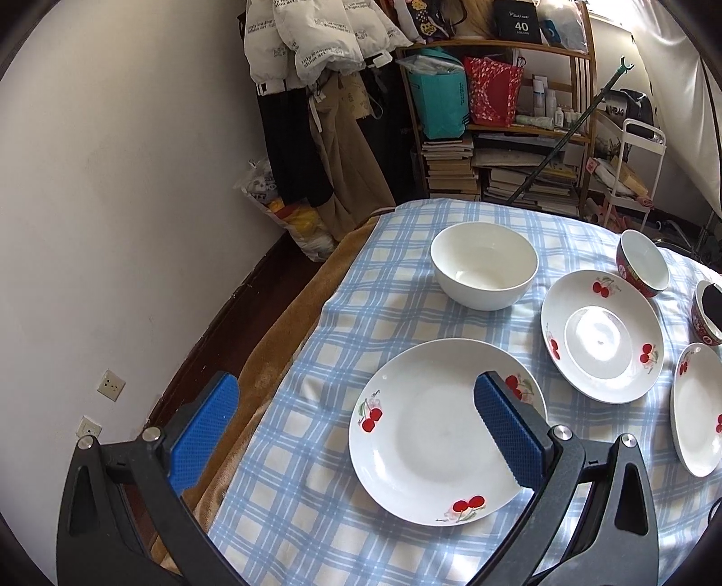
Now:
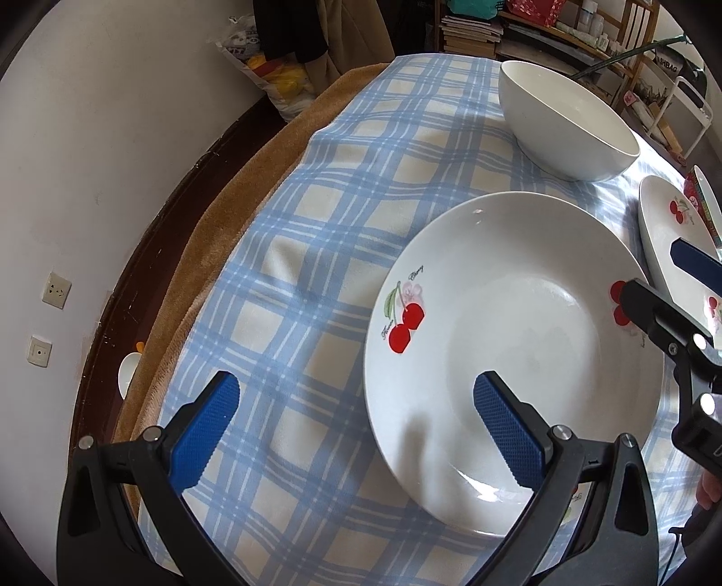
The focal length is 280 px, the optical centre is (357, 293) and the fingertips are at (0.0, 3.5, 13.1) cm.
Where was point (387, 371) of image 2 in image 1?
[362, 441]
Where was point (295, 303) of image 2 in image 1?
[319, 411]
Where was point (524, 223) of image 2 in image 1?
[439, 357]
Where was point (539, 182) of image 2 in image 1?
[460, 322]
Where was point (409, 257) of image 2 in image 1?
[371, 386]
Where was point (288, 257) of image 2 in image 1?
[313, 387]
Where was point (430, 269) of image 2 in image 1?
[384, 390]
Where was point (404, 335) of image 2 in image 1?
[371, 423]
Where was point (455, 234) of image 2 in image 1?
[398, 370]
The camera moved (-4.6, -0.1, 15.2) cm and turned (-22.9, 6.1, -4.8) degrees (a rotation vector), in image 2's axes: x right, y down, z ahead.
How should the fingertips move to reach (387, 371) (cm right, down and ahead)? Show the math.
In image 1: (362, 441)
Lens distortion: noticeable, but triangulation still works here
With the camera's turn undone = (362, 441) rotated by (22.9, -6.1, 4.8) degrees = (326, 316)
Parallax in x = 326 - 387 = -61 px
Pixels from centre = 326 - 357 = -31 px
Depth = (focal length * move right - pixels from centre * move ahead) / parallax = (280 * (-4.6) - (-31) * 15.2) / (-61) = (-1288 - (-471.2)) / (-61) = -816.8 / (-61) = 13.4 cm
Right of the camera: about 1.5 cm
Down from the camera: about 3.9 cm
From the fingertips = (right, down, depth) - fingertips = (1.5, 3.9, 13.4) - (0.0, 3.5, 13.1) = (1.5, 0.4, 0.3) cm
Between the fingers? yes
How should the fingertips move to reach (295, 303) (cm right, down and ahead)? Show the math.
In image 1: (319, 411)
Lens distortion: too large to triangulate
Estimated depth: about 17.3 cm
Right of the camera = (x - centre x) * depth / focal length = (295 - 357) * 17.3 / 280 = -3.8 cm
Down from the camera = (y - centre y) * depth / focal length = (303 - 293) * 17.3 / 280 = 0.6 cm
From the fingertips = (right, down, depth) - fingertips = (-3.8, 0.6, 17.3) - (0.0, 3.5, 13.1) = (-3.8, -2.9, 4.2) cm
Between the fingers? no
